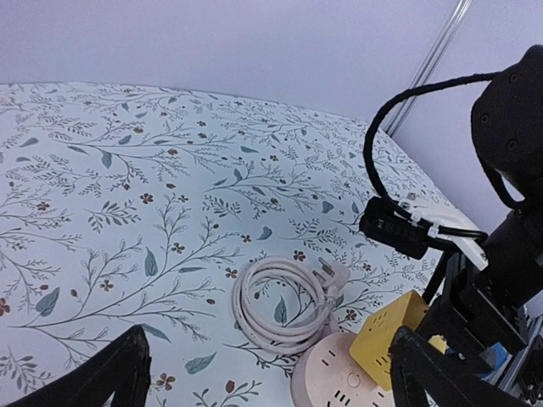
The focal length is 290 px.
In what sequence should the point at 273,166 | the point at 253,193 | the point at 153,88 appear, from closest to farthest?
the point at 253,193 → the point at 273,166 → the point at 153,88

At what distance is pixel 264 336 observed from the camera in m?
0.26

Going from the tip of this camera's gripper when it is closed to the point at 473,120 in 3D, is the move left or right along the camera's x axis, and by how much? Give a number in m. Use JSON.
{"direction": "right", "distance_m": 0.099}

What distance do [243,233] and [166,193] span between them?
10.8 cm

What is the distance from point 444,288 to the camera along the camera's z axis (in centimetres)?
16.0

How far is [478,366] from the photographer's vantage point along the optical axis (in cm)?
13.3

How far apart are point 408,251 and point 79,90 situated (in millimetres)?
576

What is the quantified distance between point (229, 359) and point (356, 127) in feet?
2.28

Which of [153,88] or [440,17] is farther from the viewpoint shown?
[440,17]

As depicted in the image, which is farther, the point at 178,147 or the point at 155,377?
the point at 178,147

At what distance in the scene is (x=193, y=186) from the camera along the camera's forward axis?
370 mm

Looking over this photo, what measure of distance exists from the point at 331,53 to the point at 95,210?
0.61 meters

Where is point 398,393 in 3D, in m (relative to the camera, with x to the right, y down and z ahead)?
(0.046, 0.070, 0.080)

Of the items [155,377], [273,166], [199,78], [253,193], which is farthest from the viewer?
[199,78]

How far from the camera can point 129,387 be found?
0.08 metres

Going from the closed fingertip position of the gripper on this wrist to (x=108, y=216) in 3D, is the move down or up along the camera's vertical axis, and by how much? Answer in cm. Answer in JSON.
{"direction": "up", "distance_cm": 3.3}

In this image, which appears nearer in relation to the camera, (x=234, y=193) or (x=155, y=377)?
(x=155, y=377)

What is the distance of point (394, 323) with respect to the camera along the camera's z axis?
0.649ft

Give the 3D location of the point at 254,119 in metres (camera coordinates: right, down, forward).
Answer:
(-0.029, -0.163, 0.576)

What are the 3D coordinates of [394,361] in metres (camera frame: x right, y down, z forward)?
(0.047, 0.061, 0.089)

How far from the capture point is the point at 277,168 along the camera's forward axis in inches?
18.53

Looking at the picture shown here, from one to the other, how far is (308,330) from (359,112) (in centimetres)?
71.0

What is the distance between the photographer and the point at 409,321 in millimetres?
193

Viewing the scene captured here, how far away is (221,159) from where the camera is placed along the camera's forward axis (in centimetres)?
43.5

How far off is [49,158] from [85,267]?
182mm

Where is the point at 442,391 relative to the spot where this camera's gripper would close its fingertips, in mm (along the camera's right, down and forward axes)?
(47, 0, -35)

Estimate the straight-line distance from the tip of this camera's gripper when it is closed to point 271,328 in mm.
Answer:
184
